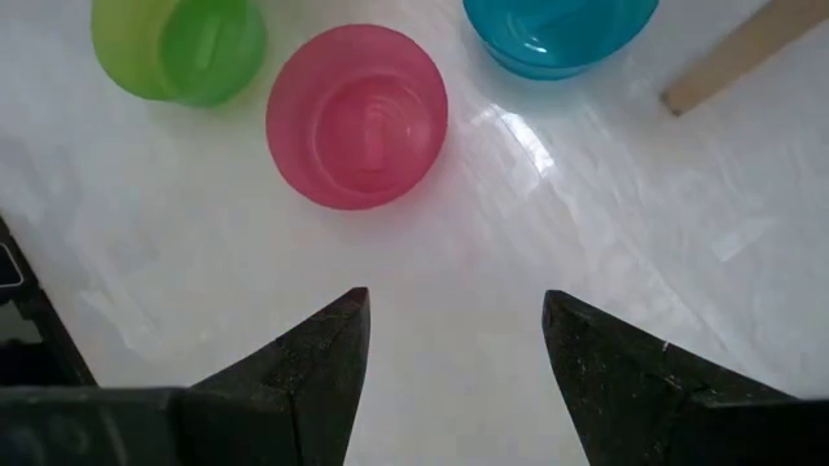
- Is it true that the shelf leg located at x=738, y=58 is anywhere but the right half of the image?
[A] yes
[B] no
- B
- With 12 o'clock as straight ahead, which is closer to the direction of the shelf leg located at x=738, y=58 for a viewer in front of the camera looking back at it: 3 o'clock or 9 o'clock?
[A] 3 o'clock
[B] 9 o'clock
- B
